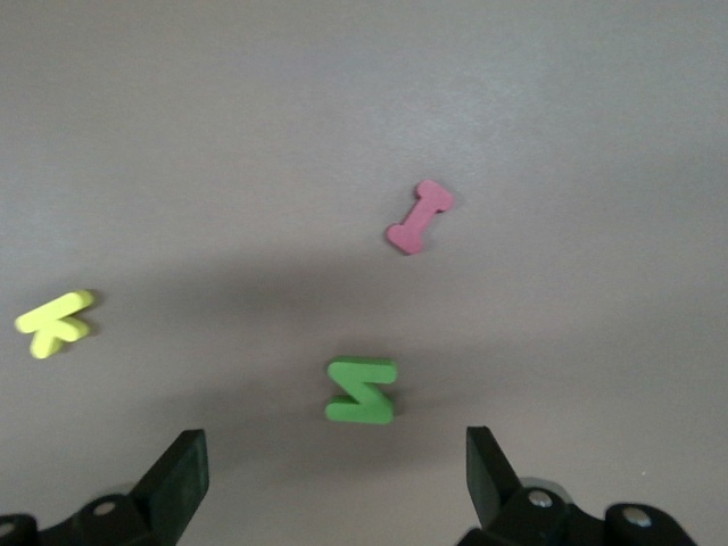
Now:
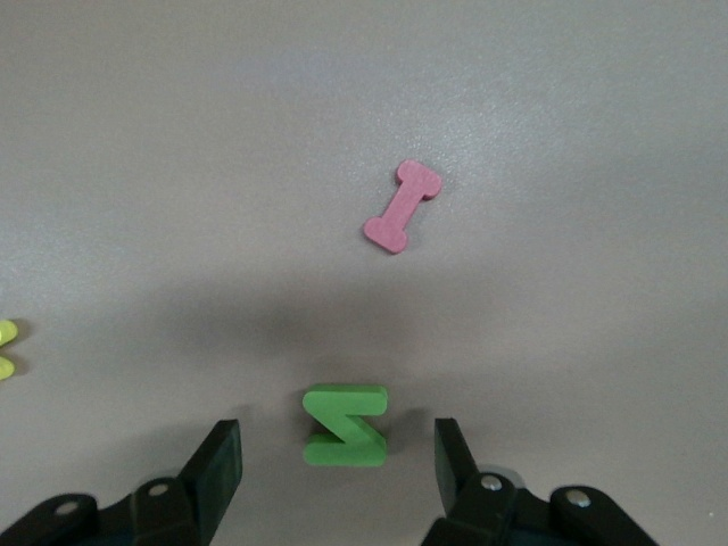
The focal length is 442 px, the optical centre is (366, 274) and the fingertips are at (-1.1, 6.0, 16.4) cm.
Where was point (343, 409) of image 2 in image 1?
[360, 377]
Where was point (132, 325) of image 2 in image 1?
[189, 300]
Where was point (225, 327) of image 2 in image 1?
[267, 305]
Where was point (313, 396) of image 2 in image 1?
[336, 366]
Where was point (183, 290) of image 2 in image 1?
[232, 272]
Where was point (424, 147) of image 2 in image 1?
[440, 168]
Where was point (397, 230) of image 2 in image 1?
[414, 236]
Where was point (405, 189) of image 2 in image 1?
[423, 203]
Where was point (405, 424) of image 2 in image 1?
[410, 390]
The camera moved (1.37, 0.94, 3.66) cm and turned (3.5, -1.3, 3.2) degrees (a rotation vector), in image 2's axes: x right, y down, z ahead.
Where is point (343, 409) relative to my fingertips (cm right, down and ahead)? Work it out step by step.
Match in image 1: (360, 377)
Lens distortion: small
Without the rotation = (360, 377) rotated by (-3.5, 1.3, -3.2) degrees = (377, 406)
Shift in x = 377 - 343 = 34 px
Pixels from centre = 377 - 366 = 11 px
Depth = (focal length × move right - pixels from centre × move ahead) / shift = (442 × 1.37 - 11 × 3.66) / 34 = (605.54 - 40.26) / 34 = 565.28 / 34 = 16.6 cm
Right of the camera = (x - centre x) × depth / focal length = (343 - 366) × 16.6 / 442 = -0.9 cm
Down from the camera = (y - centre y) × depth / focal length = (409 - 274) × 16.6 / 442 = 5.1 cm
From the fingertips = (right, down, depth) - fingertips = (-0.9, 5.1, 16.6) - (-1.1, 6.0, 16.4) = (0.2, -0.9, 0.2) cm
Is that point where the fingertips would close? yes
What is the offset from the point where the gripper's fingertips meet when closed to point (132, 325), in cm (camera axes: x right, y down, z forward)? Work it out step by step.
Match in image 1: (189, 300)
Lens distortion: small
Without the rotation = (189, 300) rotated by (-3.5, 1.3, -3.2) degrees = (202, 336)
Shift in x = 202 - 132 = 70 px
Pixels from centre = 202 - 366 = -164 px
Depth = (focal length × move right - pixels from centre × move ahead) / shift = (442 × 1.37 - (-164) × 3.66) / 70 = (605.54 - (-600.24)) / 70 = 1205.78 / 70 = 17.2 cm
Right of the camera = (x - centre x) × depth / focal length = (132 - 366) × 17.2 / 442 = -9.1 cm
Down from the camera = (y - centre y) × depth / focal length = (325 - 274) × 17.2 / 442 = 2.0 cm
From the fingertips = (right, down, depth) - fingertips = (-9.1, 2.0, 17.2) - (-1.1, 6.0, 16.4) = (-8.0, -4.0, 0.8) cm
Is that point where the fingertips would close? no
